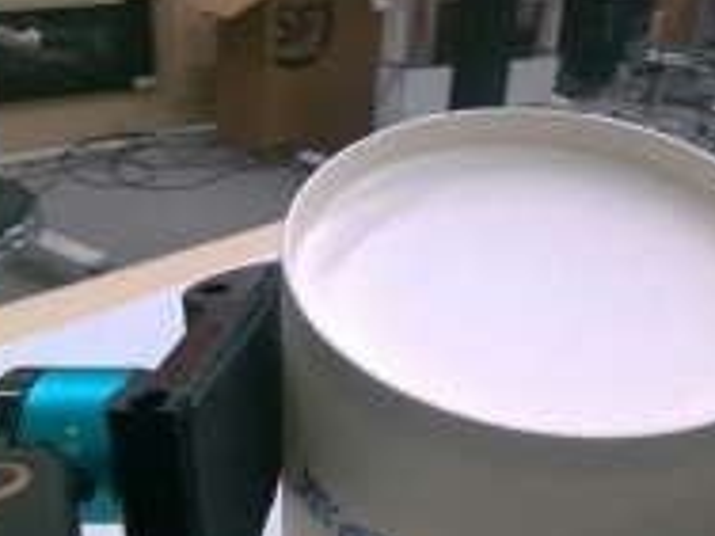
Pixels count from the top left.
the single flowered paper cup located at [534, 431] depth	7.0 cm
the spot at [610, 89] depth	437.8 cm
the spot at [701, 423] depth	7.0 cm
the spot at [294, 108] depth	276.9 cm
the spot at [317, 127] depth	285.9 cm
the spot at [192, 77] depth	303.6 cm
